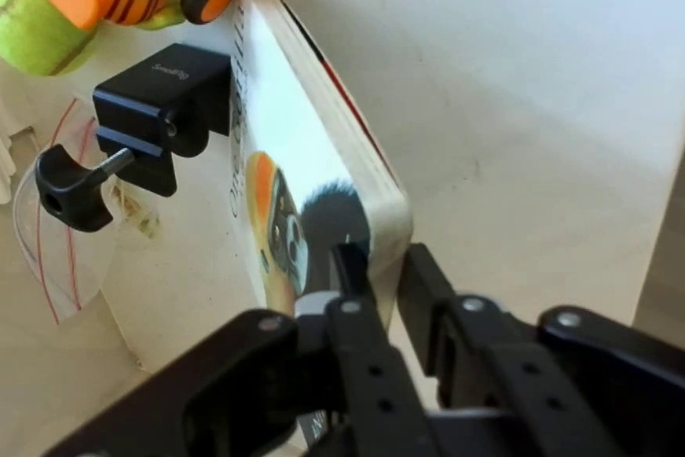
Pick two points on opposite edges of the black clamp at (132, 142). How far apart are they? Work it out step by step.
Actual size ≈ 12.4 cm
Opposite edges: (61, 221), (215, 52)
Size in the image = √((215 − 61)² + (221 − 52)²) = 229 px
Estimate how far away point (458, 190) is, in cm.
29.4
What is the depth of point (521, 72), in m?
0.241
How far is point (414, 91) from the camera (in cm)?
27.5
